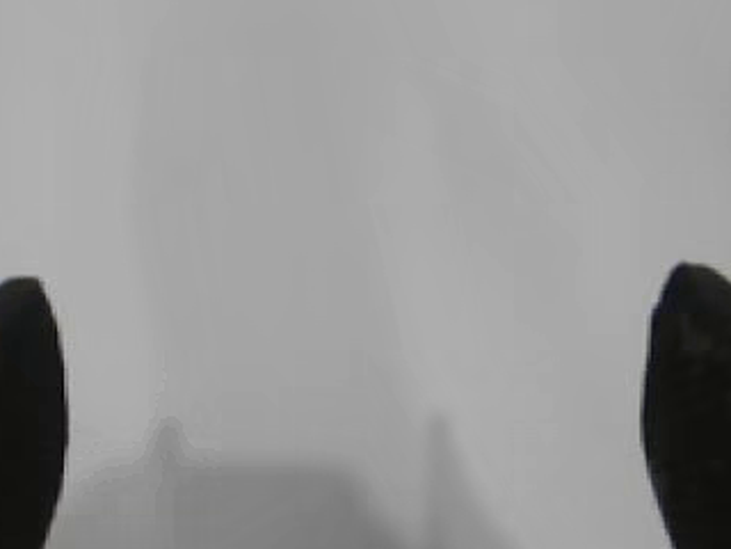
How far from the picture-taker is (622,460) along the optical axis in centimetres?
28.0

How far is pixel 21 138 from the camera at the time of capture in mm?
328

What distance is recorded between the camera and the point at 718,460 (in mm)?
102

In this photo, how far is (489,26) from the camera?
343 mm

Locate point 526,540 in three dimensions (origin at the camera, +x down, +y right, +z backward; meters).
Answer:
(0.061, 0.037, -0.272)

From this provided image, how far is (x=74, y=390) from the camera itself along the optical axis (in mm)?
291

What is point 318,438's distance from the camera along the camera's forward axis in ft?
0.93

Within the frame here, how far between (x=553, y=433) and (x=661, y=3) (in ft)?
0.48

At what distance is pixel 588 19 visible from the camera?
344mm

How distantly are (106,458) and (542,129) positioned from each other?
0.491 ft

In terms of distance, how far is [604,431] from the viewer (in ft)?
0.93

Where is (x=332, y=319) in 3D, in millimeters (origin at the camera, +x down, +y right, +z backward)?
(12, -9, -299)

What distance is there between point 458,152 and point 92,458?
0.13 m

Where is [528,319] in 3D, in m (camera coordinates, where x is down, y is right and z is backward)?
(0.011, 0.043, -0.297)

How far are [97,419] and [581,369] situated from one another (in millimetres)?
122

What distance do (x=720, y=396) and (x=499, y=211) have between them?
0.21 meters

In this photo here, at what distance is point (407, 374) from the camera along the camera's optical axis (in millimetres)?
291
